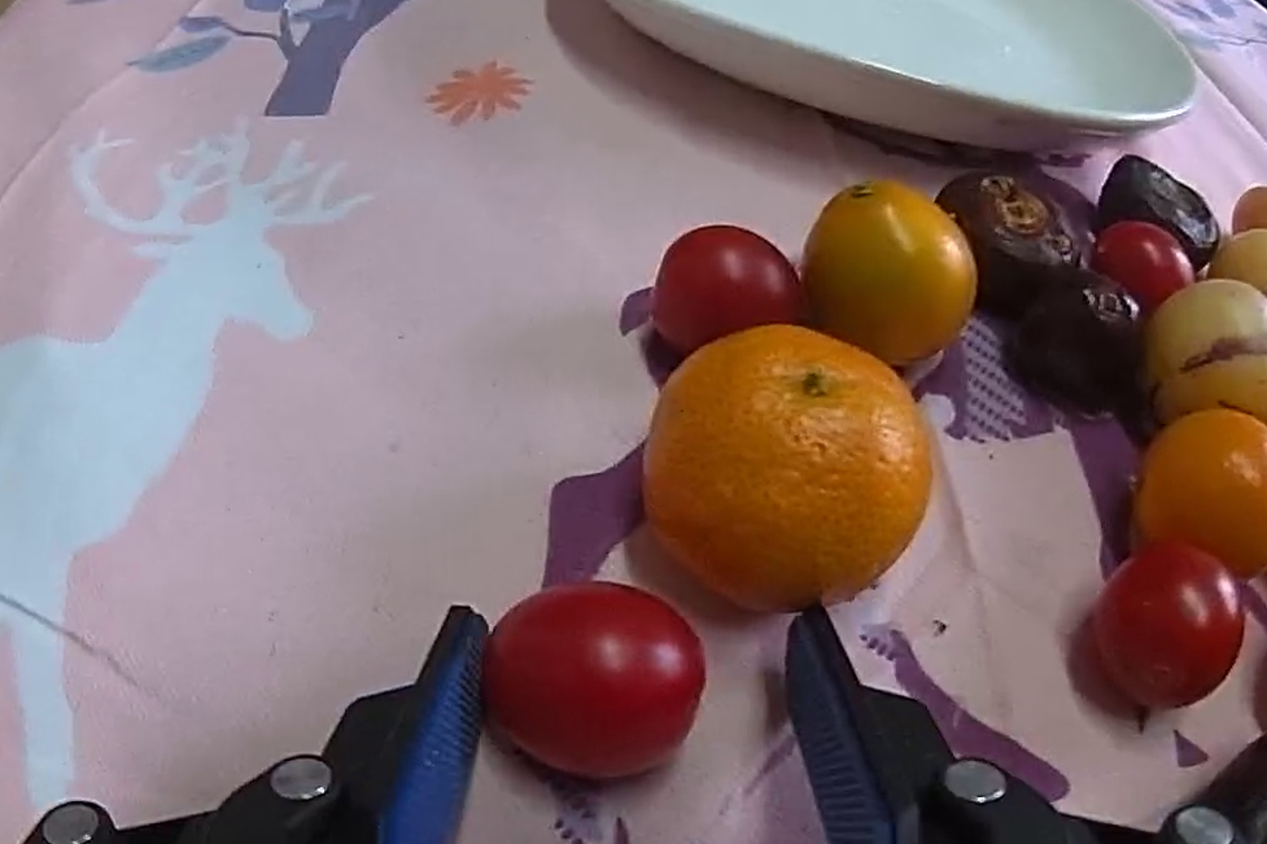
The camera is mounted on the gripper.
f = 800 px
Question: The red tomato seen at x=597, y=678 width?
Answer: Around 3.1 cm

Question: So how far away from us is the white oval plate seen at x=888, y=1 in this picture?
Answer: Around 28.9 cm

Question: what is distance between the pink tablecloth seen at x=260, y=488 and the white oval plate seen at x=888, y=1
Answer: Around 30.2 cm

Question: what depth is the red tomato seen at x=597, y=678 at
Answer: Around 10.3 cm

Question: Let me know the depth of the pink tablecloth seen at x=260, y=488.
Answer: Around 13.9 cm

